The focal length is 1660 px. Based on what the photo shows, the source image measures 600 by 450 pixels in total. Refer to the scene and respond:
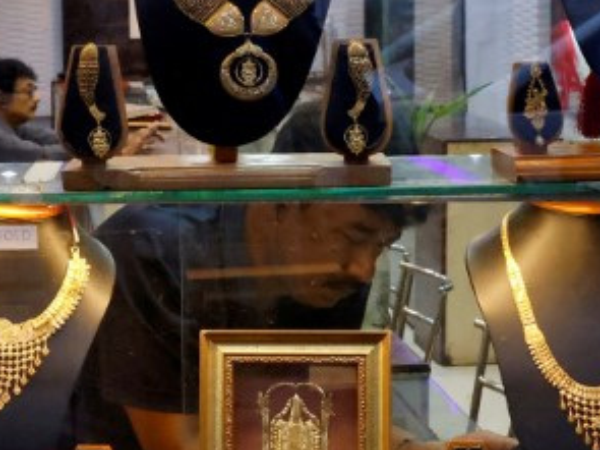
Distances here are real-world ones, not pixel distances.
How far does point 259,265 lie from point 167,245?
0.12 meters

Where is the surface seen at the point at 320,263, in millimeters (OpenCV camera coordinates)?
(23, 46, 1972)

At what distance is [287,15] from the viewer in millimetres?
1543

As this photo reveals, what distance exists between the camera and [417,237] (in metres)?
1.93

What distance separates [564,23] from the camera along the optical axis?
187 centimetres

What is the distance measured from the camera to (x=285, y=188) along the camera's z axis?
1554 millimetres

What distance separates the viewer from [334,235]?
1.96 metres

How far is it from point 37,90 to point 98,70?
0.51 meters

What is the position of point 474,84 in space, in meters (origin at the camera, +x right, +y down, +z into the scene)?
(0.21, -0.17, 2.11)

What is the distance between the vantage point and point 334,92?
1.57 m

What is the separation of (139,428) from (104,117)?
0.54m

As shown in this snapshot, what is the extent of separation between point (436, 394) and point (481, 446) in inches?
6.5

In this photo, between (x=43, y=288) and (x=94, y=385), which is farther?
(x=94, y=385)

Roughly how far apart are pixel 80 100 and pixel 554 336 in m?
0.49

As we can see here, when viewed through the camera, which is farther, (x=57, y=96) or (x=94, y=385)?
(x=94, y=385)

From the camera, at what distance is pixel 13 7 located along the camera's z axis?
210 cm

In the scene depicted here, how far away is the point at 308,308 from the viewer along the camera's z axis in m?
1.96

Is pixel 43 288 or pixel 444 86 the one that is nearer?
pixel 43 288

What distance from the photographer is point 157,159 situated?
1.58 meters

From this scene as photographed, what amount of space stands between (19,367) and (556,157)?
0.54 metres

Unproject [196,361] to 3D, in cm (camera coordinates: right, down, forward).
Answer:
(-12, 16, 195)
